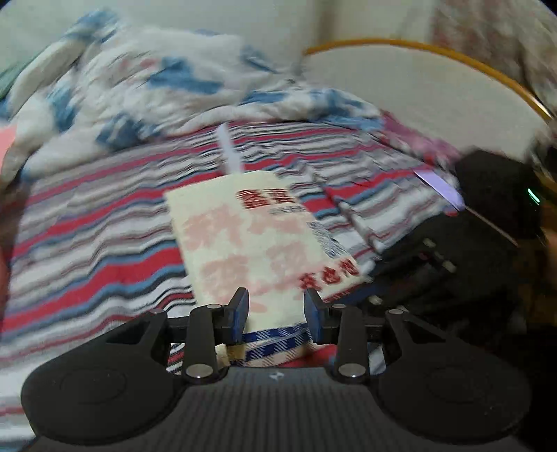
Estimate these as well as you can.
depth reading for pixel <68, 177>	41 cm
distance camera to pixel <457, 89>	78 cm
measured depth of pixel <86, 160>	47 cm
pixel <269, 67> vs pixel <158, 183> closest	pixel <158, 183>
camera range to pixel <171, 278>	22 cm
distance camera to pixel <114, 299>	19 cm
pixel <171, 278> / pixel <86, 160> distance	46 cm
